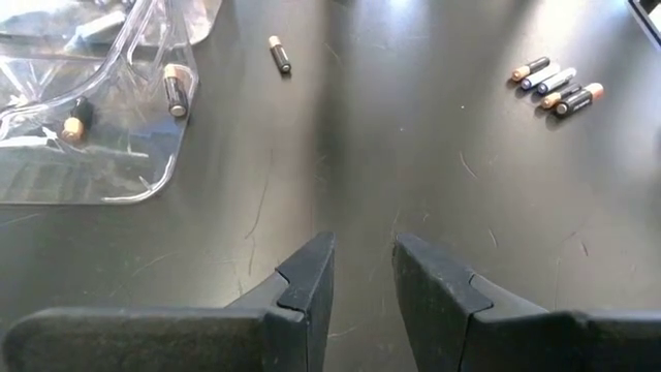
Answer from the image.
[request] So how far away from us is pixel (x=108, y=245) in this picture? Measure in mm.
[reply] 221
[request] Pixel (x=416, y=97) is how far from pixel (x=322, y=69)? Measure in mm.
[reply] 91
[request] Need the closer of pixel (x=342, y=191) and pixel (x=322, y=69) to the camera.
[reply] pixel (x=342, y=191)
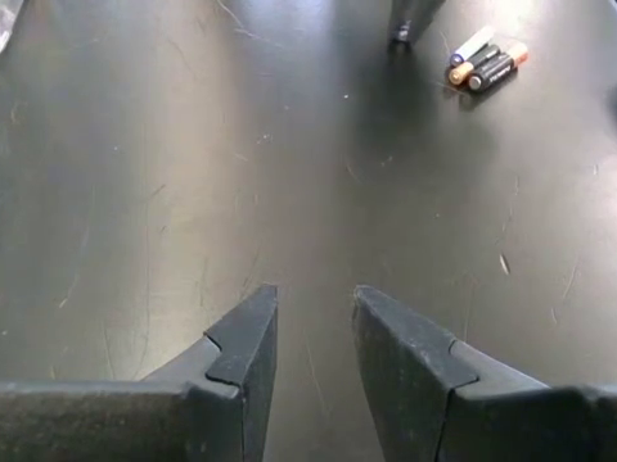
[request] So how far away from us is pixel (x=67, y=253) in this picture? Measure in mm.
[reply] 226
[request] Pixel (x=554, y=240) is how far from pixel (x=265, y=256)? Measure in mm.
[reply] 165
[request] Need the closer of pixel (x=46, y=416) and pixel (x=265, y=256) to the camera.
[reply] pixel (x=46, y=416)
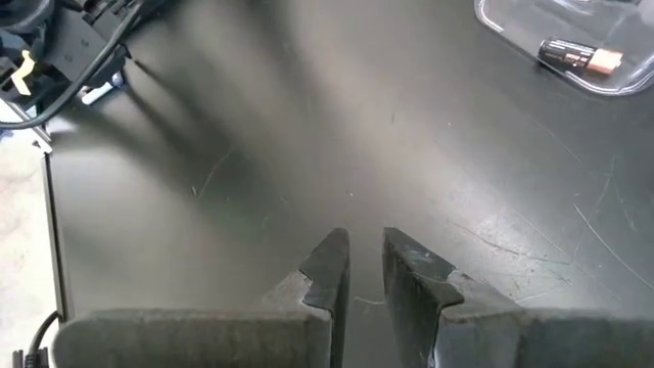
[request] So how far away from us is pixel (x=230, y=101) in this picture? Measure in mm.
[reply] 355
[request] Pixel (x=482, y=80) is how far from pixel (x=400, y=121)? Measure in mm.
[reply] 74
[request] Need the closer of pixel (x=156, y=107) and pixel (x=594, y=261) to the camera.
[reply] pixel (x=594, y=261)
